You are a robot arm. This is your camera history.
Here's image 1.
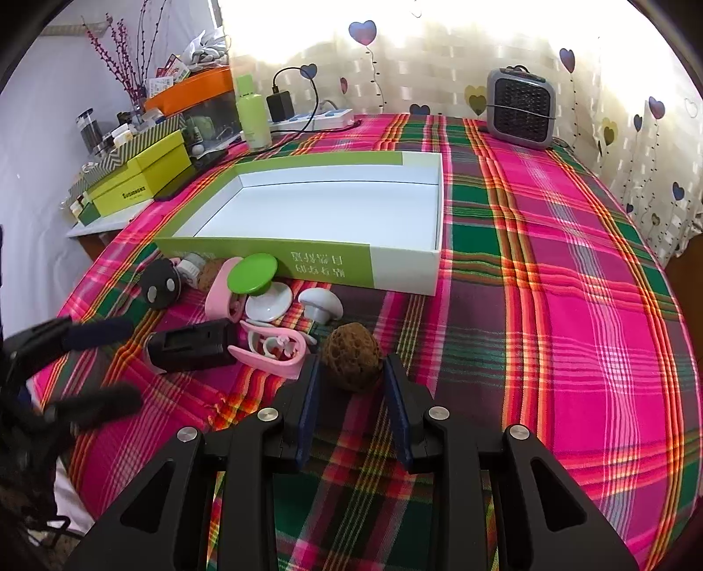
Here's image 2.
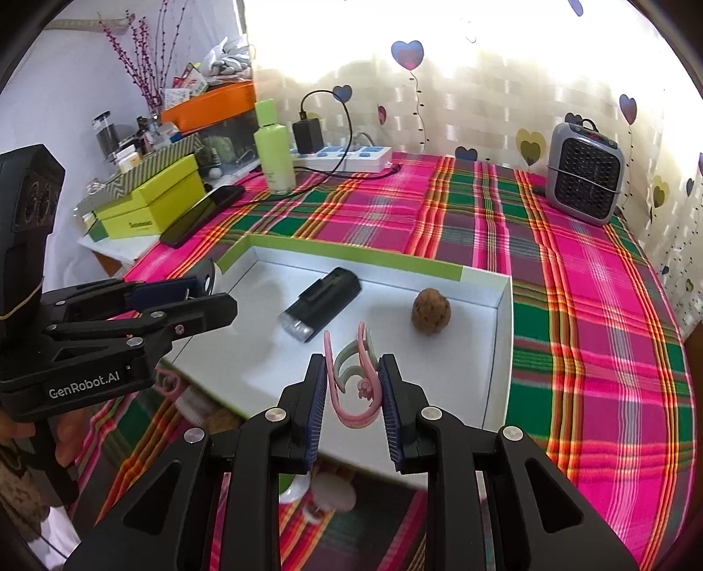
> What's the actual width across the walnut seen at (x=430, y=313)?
~2.8 cm
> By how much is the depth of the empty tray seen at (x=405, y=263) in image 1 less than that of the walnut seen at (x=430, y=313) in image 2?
3.0 cm
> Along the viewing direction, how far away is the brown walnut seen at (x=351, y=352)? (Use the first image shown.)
~11.6 cm
